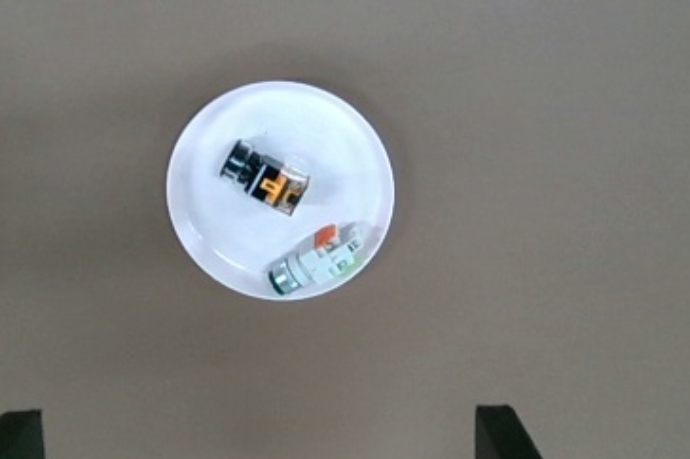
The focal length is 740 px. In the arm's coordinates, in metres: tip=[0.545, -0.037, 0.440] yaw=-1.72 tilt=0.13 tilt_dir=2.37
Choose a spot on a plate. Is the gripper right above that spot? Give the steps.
Plate: pixel (296, 124)
Going straight down, the gripper lands at: (328, 111)
Gap right in the picture: about -0.027 m
Gap up in the picture: about -0.011 m
Picture right, in the arm's axes = (cos(yaw), sin(yaw)) = (cos(-1.72), sin(-1.72)) = (-0.149, -0.989)
Picture up, in the arm's axes = (-sin(yaw), cos(yaw)) = (0.989, -0.149)
Move = gap right * picture right + gap up * picture up = -0.027 * (-0.149, -0.989) + (-0.011) * (0.989, -0.149) = (-0.007, 0.028) m
New position = tip + move = (0.545, -0.037) + (-0.007, 0.028) = (0.538, -0.009) m
Length of the move = sqrt((-0.007)^2 + 0.028^2) = 0.029 m
Lined up (within 0.02 m)? 0.029 >= 0.02, so no
